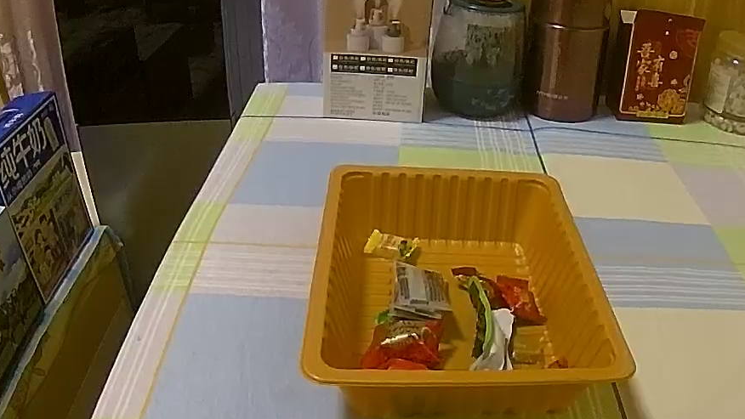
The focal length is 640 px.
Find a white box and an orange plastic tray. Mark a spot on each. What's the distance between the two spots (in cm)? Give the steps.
White box: at (373, 67), depth ≈ 77.0 cm
Orange plastic tray: at (491, 221), depth ≈ 60.9 cm
Difference in the image plane ≈ 25.1 cm
Depth difference = 77.0 - 60.9 = 16.1 cm
Straight-line distance = √(difference in the image plane² + depth difference²) = √(25.1² + 16.1²) = 29.8 cm
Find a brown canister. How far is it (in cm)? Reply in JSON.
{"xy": [572, 6], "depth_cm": 77.0}
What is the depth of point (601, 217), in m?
0.665
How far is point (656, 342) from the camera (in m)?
0.516
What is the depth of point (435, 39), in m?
0.814
